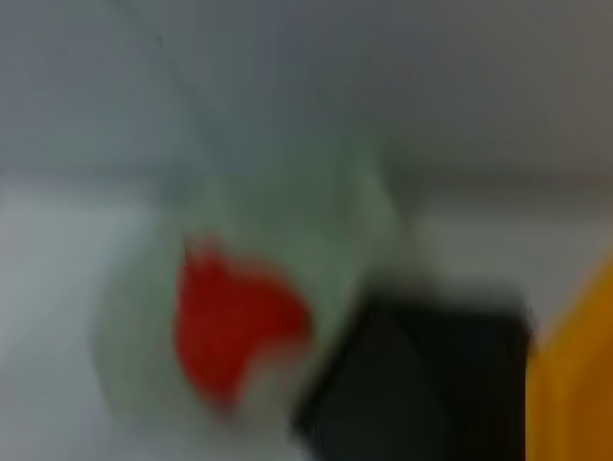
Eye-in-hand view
[request] Work out whether the spot at (221,421) or the spot at (53,388) is the more distant one.
[reply] The spot at (53,388).
[request] Check whether the distance from the camera to the spot at (260,217) exceeds 28 centimetres. Write 1 for yes and 0 for no.
[reply] 1
[request] At what distance from the camera does the spot at (461,185) appear? Roughly is fine.
[reply] Around 56 centimetres.
[request] Need to know the nearer one: the spot at (277,216) or the spot at (534,282).
[reply] The spot at (534,282).
[request] Looking at this photo, what's the depth of the spot at (478,15)? Roughly is fine.
[reply] Around 45 centimetres.
